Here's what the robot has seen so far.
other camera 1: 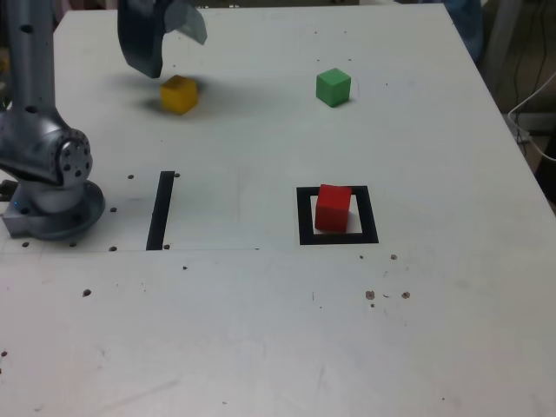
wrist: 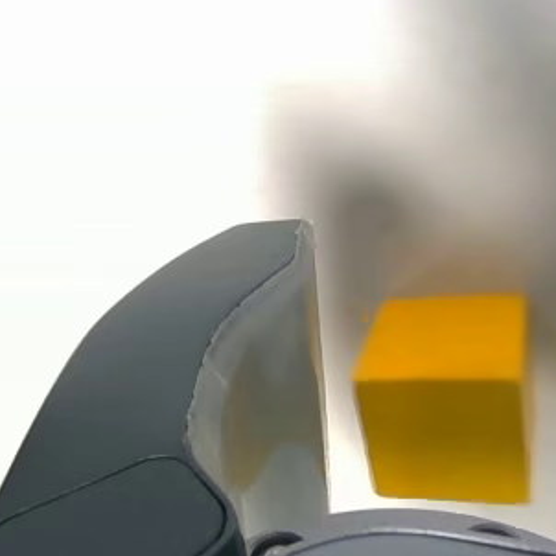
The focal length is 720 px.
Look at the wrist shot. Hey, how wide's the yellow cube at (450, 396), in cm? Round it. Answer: 4 cm
